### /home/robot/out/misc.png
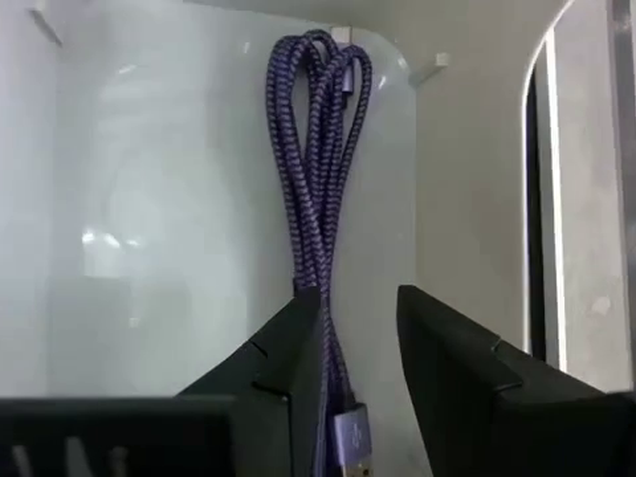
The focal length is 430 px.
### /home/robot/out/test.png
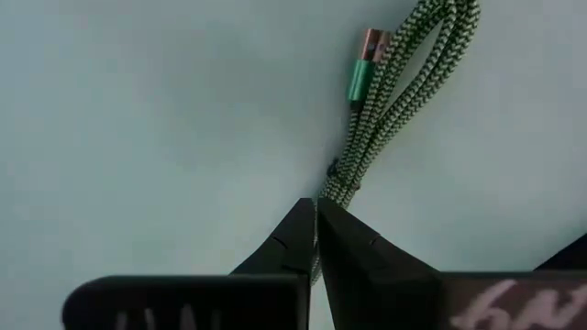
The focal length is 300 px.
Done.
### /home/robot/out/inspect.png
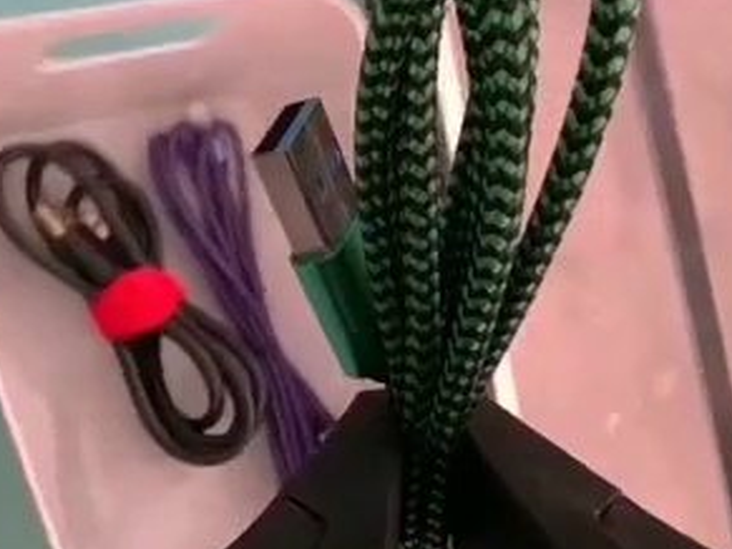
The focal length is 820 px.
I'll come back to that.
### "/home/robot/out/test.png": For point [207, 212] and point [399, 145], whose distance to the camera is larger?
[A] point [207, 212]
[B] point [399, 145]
A

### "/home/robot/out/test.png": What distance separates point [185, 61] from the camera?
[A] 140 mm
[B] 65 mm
A

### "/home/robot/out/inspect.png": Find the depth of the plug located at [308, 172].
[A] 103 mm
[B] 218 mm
A

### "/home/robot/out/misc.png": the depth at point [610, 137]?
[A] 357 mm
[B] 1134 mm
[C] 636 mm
B

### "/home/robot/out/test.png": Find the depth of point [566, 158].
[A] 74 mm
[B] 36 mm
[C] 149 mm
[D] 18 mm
C

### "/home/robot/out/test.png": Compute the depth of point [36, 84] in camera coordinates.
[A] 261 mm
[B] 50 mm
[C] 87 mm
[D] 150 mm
D

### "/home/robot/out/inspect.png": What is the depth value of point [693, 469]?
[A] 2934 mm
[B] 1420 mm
B

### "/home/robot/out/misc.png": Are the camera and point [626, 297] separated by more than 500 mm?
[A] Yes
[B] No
A

